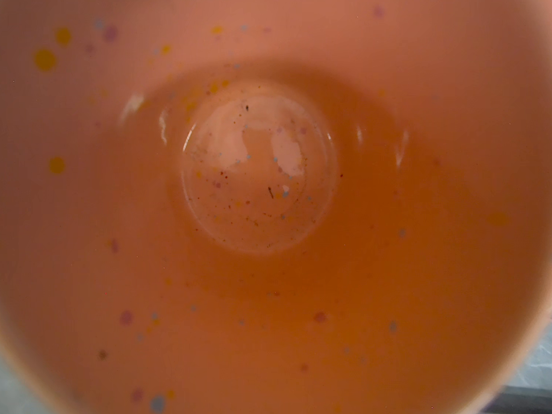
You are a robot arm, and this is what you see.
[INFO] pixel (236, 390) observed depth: 6.9cm
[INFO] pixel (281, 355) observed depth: 8.2cm
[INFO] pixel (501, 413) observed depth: 16.1cm
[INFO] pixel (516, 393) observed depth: 16.5cm
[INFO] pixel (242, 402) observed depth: 6.3cm
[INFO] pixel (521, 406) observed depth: 16.7cm
